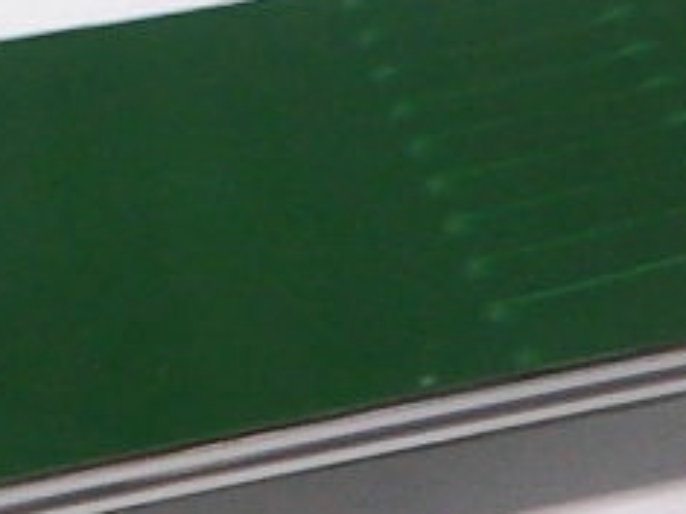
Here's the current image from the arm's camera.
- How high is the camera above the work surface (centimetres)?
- about 35.4 centimetres
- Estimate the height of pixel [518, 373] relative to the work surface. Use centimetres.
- about 6.7 centimetres
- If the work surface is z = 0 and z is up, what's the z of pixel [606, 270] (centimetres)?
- about 6.7 centimetres
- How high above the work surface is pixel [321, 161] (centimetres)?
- about 6.6 centimetres
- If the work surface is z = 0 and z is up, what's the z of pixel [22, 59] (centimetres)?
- about 6.6 centimetres
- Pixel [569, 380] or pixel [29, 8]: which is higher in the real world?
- pixel [569, 380]
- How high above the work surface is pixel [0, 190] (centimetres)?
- about 6.6 centimetres
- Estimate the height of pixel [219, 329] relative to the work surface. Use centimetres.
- about 6.7 centimetres
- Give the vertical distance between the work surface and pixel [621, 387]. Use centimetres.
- about 5.7 centimetres
